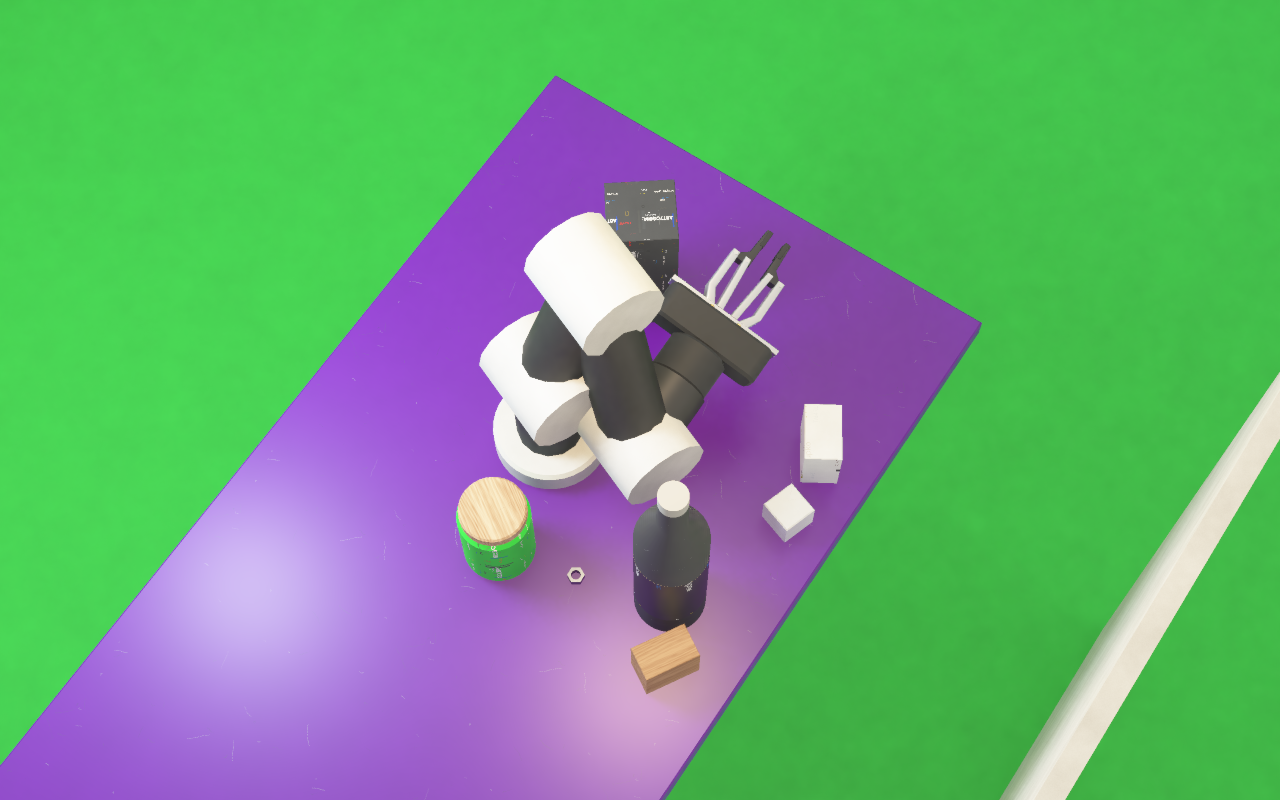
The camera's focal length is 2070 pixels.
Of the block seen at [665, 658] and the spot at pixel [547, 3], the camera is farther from the spot at pixel [547, 3].
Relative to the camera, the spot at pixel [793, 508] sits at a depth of two hundred seventeen centimetres.
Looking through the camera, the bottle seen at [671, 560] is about one hundred ninety-eight centimetres away.
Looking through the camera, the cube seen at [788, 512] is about two hundred seventeen centimetres away.
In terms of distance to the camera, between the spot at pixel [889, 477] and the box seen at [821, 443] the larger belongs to the spot at pixel [889, 477].
